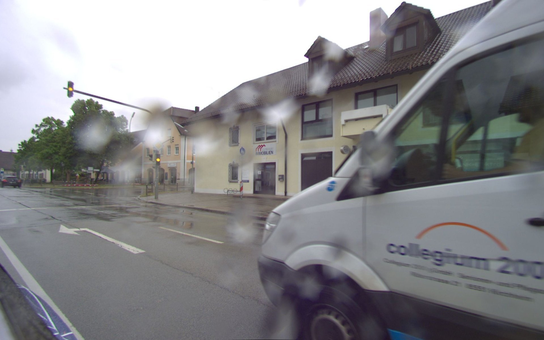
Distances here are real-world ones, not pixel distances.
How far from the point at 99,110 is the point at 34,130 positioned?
102 feet

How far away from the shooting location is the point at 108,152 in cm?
4467

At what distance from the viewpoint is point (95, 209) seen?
13071 mm

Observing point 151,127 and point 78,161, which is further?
point 151,127

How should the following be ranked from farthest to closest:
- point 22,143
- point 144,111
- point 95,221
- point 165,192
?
1. point 22,143
2. point 165,192
3. point 144,111
4. point 95,221

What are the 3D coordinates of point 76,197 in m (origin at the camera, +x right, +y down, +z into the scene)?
(-13.22, 1.94, 19.51)

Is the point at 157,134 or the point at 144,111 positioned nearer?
the point at 144,111

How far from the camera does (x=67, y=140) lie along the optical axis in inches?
1741

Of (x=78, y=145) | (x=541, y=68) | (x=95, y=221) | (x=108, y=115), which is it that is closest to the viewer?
(x=541, y=68)

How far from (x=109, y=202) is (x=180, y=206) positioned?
5.63 m

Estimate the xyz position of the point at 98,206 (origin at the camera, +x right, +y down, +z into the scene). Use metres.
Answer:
(-8.47, 1.83, 14.13)

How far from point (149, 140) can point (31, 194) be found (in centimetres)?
3028

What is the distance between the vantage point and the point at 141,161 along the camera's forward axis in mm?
56026

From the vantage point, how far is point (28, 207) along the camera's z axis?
13.0 meters

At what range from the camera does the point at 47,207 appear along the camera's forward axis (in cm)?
1309

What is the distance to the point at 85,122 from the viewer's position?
1757 inches

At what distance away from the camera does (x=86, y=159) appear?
42742 millimetres

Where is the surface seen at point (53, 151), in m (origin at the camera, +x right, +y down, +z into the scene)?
(-41.33, -3.33, 54.52)

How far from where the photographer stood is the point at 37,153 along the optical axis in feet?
196

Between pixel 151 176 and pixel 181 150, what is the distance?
14.6 metres

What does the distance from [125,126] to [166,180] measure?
37.8 ft

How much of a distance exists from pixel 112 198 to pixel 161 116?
32656 millimetres

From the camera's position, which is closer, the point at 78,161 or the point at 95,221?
the point at 95,221
